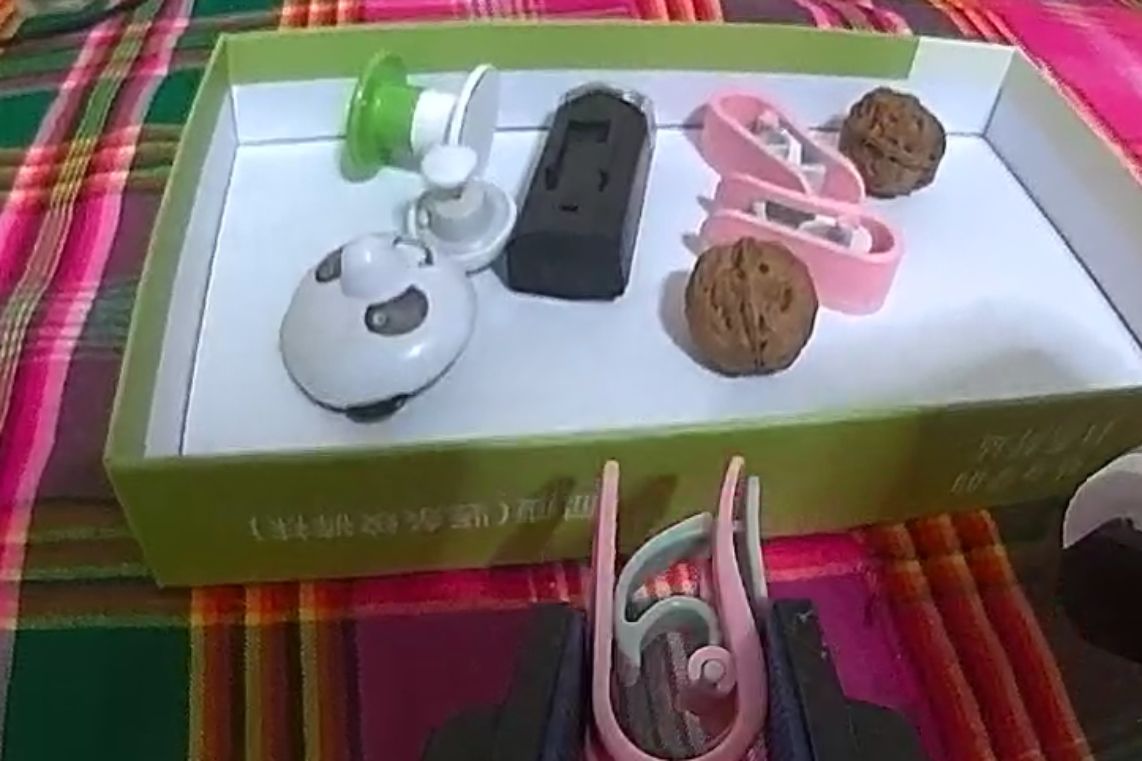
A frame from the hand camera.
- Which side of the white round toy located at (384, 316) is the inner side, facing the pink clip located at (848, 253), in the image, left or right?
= right
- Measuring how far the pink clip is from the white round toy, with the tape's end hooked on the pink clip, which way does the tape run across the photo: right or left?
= left
